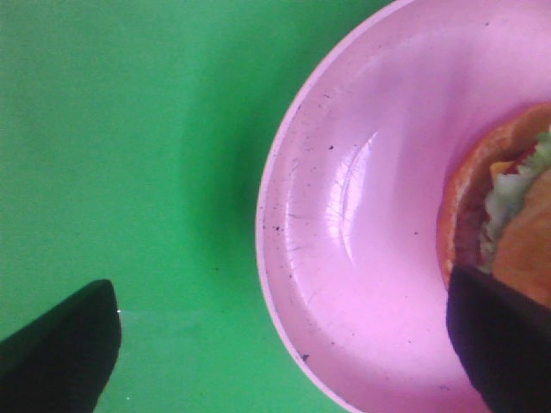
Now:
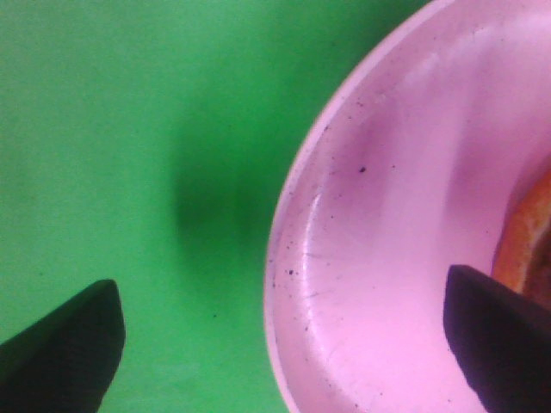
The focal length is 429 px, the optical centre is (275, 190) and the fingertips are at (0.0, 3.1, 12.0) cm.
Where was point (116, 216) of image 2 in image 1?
[139, 186]
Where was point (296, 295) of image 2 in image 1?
[282, 248]
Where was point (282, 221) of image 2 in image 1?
[269, 186]
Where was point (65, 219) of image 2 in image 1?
[99, 189]
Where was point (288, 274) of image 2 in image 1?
[275, 229]
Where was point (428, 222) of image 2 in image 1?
[384, 187]
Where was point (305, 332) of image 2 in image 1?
[289, 279]
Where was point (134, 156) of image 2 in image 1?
[154, 138]
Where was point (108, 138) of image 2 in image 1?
[133, 124]
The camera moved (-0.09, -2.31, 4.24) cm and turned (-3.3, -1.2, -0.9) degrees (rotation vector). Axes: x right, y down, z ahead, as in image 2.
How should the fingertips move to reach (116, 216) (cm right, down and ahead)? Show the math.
In image 1: (139, 186)
Lens distortion: small
With the camera's turn undone = (139, 186) rotated by (3.3, 1.2, 0.9) degrees = (149, 159)
Parallax in y = 159 − 216 = -57 px
Pixels from centre = 159 − 190 = -31 px
Depth = (focal length × move down − pixels from centre × move ahead) ÷ parallax = (429 × (-2.31) − (-31) × 4.24) ÷ (-57) = (-990.99 − (-131.44)) ÷ (-57) = -859.55 ÷ (-57) = 15.1 cm
Right of the camera = (x − centre x) × depth ÷ focal length = (116 − 275) × 15.1 ÷ 429 = -5.6 cm
Down from the camera = (y − centre y) × depth ÷ focal length = (216 − 190) × 15.1 ÷ 429 = 0.9 cm
From the fingertips = (right, down, depth) − fingertips = (-5.6, 0.9, 15.1) − (0.0, 3.1, 12.0) = (-5.6, -2.2, 3.1) cm
Between the fingers? no
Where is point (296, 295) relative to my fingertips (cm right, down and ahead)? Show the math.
In image 1: (282, 248)
Lens distortion: small
With the camera's turn undone = (282, 248) rotated by (3.3, 1.2, 0.9) degrees = (290, 223)
Parallax in y = 223 − 295 = -72 px
Pixels from centre = 223 − 190 = 33 px
Depth = (focal length × move down − pixels from centre × move ahead) ÷ parallax = (429 × (-2.31) − 33 × 4.24) ÷ (-72) = (-990.99 − 139.92) ÷ (-72) = -1130.91 ÷ (-72) = 15.7 cm
Right of the camera = (x − centre x) × depth ÷ focal length = (296 − 275) × 15.7 ÷ 429 = 0.8 cm
Down from the camera = (y − centre y) × depth ÷ focal length = (295 − 190) × 15.7 ÷ 429 = 3.8 cm
From the fingertips = (right, down, depth) − fingertips = (0.8, 3.8, 15.7) − (0.0, 3.1, 12.0) = (0.8, 0.7, 3.7) cm
Between the fingers? no
